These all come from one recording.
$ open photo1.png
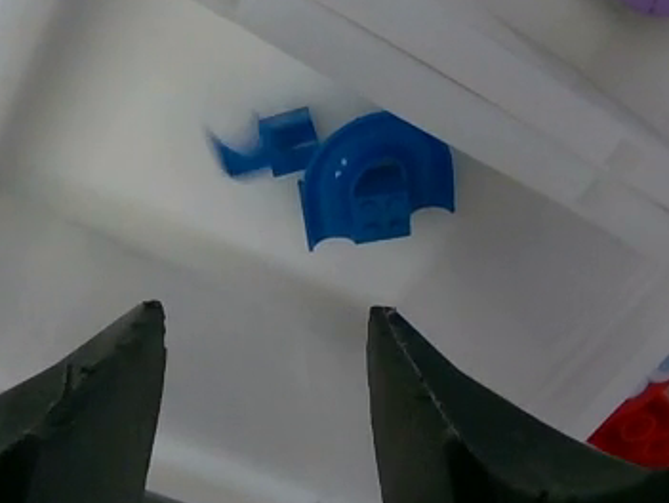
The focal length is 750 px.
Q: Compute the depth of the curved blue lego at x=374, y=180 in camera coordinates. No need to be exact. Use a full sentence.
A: The estimated depth of the curved blue lego at x=374, y=180 from the camera is 0.22m.
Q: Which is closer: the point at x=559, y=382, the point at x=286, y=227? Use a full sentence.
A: Between the point at x=559, y=382 and the point at x=286, y=227, the one that comes first in depth is the point at x=559, y=382.
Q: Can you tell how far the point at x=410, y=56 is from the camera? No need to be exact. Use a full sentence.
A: Relative to the camera, the point at x=410, y=56 sits at a depth of 0.14m.
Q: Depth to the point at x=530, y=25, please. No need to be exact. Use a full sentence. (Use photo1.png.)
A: In camera coordinates, the point at x=530, y=25 has a depth of 0.22m.
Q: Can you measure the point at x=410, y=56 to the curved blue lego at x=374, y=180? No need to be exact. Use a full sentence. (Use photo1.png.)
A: The real-world distance between the point at x=410, y=56 and the curved blue lego at x=374, y=180 is approximately 0.08m.
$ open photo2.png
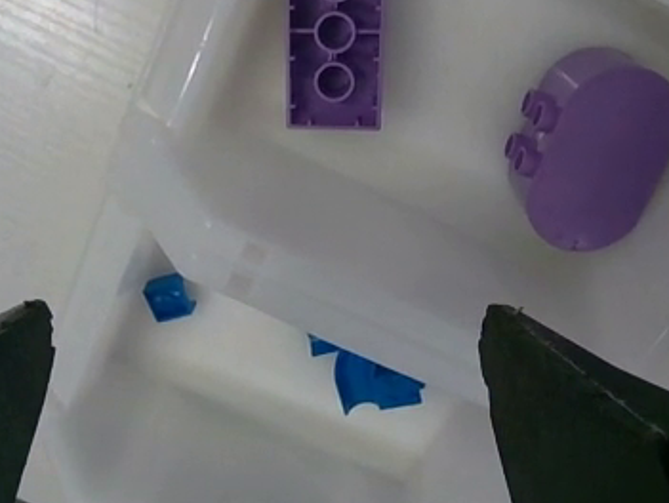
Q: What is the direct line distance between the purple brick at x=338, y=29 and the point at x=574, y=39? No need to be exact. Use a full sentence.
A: The distance of the purple brick at x=338, y=29 from the point at x=574, y=39 is about 0.08m.
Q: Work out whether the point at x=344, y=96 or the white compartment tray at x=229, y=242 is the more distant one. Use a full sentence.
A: Looking at the point at x=344, y=96 and the white compartment tray at x=229, y=242, the one further back is the point at x=344, y=96.
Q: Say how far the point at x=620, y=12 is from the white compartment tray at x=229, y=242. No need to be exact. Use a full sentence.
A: In the real scene, the point at x=620, y=12 and the white compartment tray at x=229, y=242 are separated by 0.15m, point to point.
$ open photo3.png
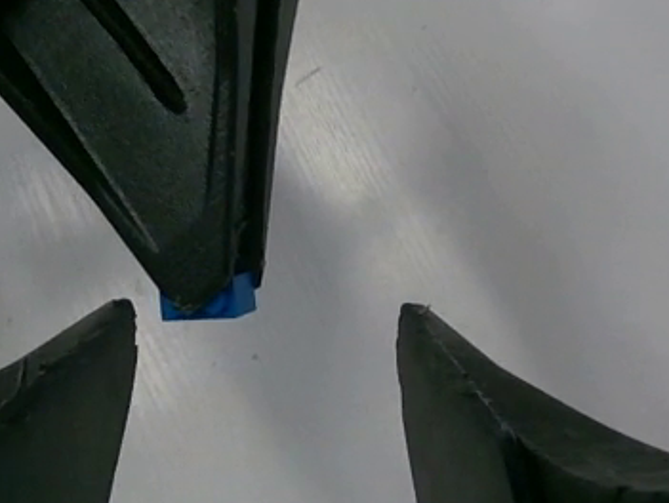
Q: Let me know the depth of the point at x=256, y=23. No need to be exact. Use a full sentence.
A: The point at x=256, y=23 appears at a camera distance of 0.14m.
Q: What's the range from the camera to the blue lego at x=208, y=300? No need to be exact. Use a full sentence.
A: The blue lego at x=208, y=300 is at a depth of 0.14m.
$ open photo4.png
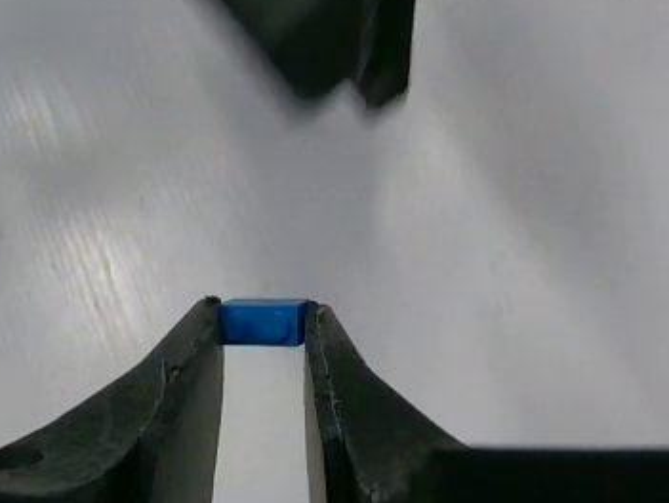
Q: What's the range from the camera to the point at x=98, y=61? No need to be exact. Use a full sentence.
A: Relative to the camera, the point at x=98, y=61 sits at a depth of 0.38m.
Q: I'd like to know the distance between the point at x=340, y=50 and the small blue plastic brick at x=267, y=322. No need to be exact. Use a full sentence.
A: The vector from the point at x=340, y=50 to the small blue plastic brick at x=267, y=322 has a length of 0.05m.
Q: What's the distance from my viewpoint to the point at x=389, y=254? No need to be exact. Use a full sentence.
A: Measured from the camera, the point at x=389, y=254 is 0.37m away.
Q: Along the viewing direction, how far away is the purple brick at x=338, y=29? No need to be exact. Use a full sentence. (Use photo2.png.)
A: The distance from the camera to the purple brick at x=338, y=29 is 0.24m.
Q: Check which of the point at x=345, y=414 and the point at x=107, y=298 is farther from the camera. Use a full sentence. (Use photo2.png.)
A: Of the point at x=345, y=414 and the point at x=107, y=298, the one farther from the camera is the point at x=345, y=414.
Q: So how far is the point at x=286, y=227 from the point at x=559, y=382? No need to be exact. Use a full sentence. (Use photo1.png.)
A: The distance of the point at x=286, y=227 from the point at x=559, y=382 is about 0.10m.
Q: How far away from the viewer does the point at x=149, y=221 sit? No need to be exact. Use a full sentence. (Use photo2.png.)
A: The point at x=149, y=221 appears at a camera distance of 0.23m.
